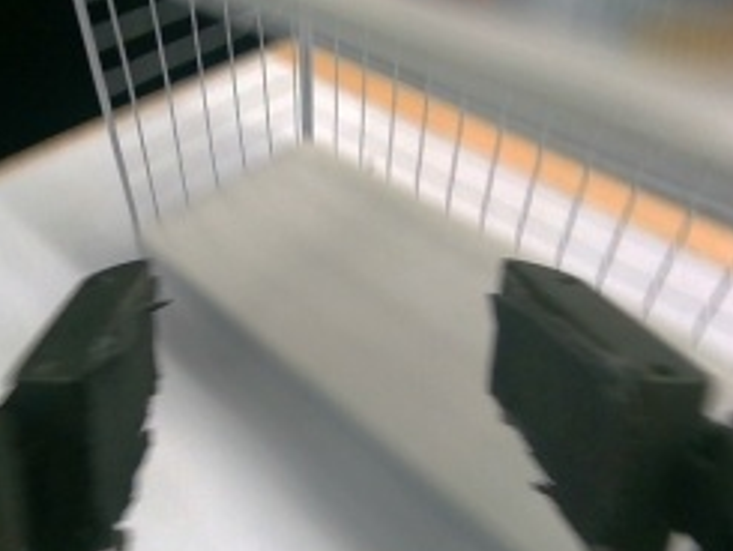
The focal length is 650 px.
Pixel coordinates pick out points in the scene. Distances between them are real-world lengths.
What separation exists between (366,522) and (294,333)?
0.10m

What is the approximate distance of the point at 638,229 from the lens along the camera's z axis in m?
0.44

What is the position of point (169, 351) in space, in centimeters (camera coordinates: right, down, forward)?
(-11.1, 4.3, 35.3)

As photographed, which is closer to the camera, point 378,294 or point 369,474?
point 369,474

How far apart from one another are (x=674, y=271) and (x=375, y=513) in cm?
23.7

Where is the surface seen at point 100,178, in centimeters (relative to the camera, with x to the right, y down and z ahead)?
(-20.0, -7.3, 46.6)

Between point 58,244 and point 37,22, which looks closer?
point 58,244

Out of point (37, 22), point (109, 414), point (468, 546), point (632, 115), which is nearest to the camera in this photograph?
point (109, 414)

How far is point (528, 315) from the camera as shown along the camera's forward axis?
0.09 metres

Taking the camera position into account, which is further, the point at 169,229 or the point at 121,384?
the point at 169,229

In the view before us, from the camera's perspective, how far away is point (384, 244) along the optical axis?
0.41 meters

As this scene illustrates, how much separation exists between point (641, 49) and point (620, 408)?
0.11 metres

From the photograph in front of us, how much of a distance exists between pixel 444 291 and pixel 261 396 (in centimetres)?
11.9

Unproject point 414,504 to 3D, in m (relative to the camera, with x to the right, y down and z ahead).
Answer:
(0.020, 0.103, 0.300)

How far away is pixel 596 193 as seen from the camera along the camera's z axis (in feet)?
1.53

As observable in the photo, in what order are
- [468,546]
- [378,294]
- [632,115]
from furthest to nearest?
[378,294]
[468,546]
[632,115]

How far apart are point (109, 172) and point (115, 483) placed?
44.2 centimetres

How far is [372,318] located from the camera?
0.36 meters

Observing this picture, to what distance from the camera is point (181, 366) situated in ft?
1.14

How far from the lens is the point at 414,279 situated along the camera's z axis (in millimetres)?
385

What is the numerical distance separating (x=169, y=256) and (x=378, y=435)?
0.566ft

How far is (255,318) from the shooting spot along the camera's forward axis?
1.172ft

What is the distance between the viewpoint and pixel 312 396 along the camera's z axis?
1.107 feet
